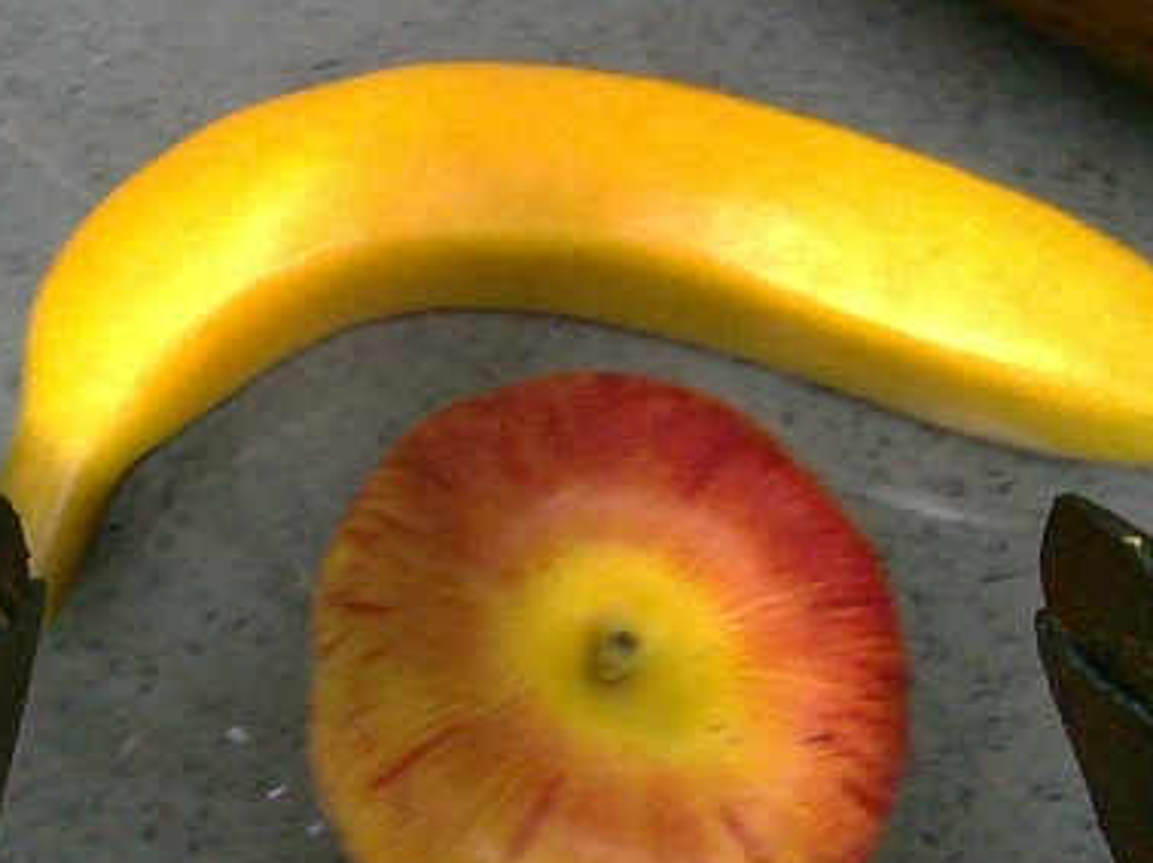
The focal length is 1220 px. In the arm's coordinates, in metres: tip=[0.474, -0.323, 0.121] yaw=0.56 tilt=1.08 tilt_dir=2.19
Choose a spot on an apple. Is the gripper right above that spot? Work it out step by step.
Apple: pixel (608, 699)
Where the gripper would land: (513, 611)
Error right in the image ≈ 0.009 m
Error up in the image ≈ -0.008 m
Image right, in the arm's axes = (cos(yaw), sin(yaw)) = (cos(0.56), sin(0.56)) = (0.847, 0.531)
Image up, in the arm's axes = (-sin(yaw), cos(yaw)) = (-0.531, 0.847)
Move = error right × image right + error up × image up = 0.009 × (0.847, 0.531) + (-0.008) × (-0.531, 0.847) = (0.012, -0.002) m
Goal = tip + move = (0.474, -0.323) + (0.012, -0.002) = (0.486, -0.325) m
Length of the move = √(0.012² + (-0.002)²) = 0.012 m
Lined up (within 0.02 m)? 0.012 < 0.02, so yes
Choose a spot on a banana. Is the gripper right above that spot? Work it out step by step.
Banana: pixel (703, 218)
Where the gripper would land: (513, 611)
Error right in the image ≈ 0.030 m
Error up in the image ≈ 0.064 m
Image right, in the arm's axes = (cos(yaw), sin(yaw)) = (cos(0.56), sin(0.56)) = (0.847, 0.531)
Image up, in the arm's axes = (-sin(yaw), cos(yaw)) = (-0.531, 0.847)
Move = error right × image right + error up × image up = 0.030 × (0.847, 0.531) + 0.064 × (-0.531, 0.847) = (-0.009, 0.070) m
Goal = tip + move = (0.474, -0.323) + (-0.009, 0.070) = (0.465, -0.253) m
Length of the move = √((-0.009)² + 0.070²) = 0.071 m
Lined up (within 0.02 m)? 0.071 ≥ 0.02, so no
